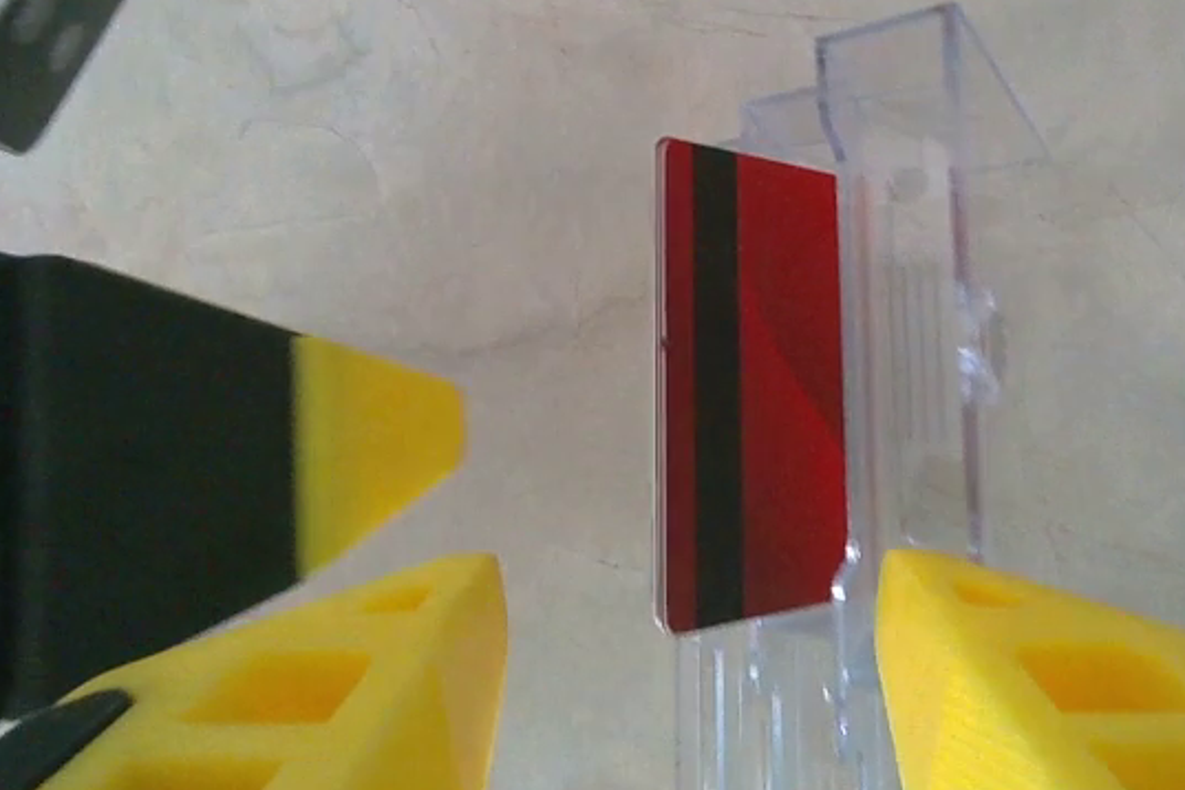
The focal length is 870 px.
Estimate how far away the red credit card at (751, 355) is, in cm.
16.3
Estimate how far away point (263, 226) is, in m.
0.38
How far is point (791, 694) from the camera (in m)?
0.23
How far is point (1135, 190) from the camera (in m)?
0.20
